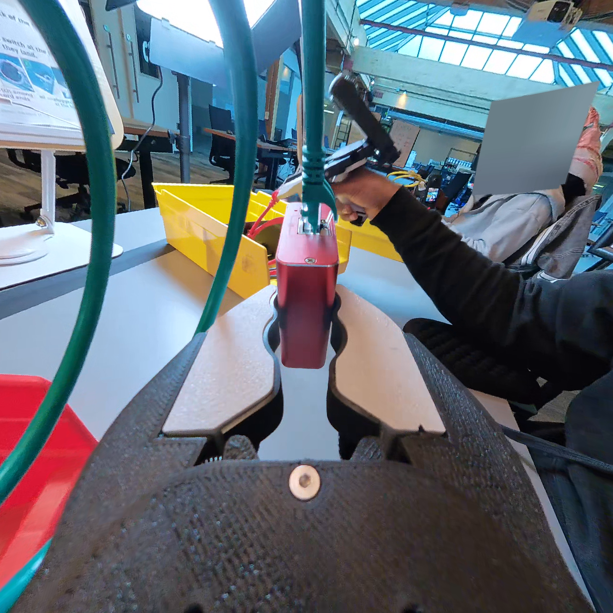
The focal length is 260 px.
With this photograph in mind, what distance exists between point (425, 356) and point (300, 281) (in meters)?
0.052

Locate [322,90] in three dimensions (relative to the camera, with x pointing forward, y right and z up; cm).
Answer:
(7.6, 0.5, 6.4)

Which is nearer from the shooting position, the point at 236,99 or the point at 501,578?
the point at 501,578

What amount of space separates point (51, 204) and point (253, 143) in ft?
1.611

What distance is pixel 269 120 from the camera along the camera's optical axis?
15.912 feet

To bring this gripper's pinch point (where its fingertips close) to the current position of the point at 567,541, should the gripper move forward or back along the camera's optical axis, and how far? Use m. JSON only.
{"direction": "forward", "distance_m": 0.064}

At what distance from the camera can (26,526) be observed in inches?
4.55

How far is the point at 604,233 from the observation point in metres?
0.550

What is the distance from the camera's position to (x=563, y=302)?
329 mm

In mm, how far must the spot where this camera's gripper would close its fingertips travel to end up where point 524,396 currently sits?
365

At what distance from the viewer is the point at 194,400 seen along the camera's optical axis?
0.229ft

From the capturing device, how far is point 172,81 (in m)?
4.766

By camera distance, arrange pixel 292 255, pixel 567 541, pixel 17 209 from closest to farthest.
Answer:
pixel 292 255, pixel 567 541, pixel 17 209

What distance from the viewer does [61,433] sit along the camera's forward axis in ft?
0.446

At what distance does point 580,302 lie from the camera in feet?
1.036

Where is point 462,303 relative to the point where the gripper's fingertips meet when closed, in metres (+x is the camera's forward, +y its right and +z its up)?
(0.243, 0.236, -0.004)

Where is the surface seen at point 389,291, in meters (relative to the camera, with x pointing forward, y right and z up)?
(0.528, 0.170, 0.031)

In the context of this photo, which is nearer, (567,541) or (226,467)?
(226,467)

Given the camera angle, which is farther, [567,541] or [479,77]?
[479,77]

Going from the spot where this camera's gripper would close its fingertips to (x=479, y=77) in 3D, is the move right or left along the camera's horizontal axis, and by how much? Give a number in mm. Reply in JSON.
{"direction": "right", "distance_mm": 3205}

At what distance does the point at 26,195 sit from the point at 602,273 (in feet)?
11.252

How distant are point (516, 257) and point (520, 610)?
108.4 cm

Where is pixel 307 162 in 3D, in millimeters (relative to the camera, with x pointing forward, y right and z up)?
(90, 1, 50)

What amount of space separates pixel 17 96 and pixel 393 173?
1.708 metres

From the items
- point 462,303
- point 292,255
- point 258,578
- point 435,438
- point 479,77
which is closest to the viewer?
point 258,578

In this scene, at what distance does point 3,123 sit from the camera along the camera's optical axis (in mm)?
270

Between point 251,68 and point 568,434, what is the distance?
395 millimetres
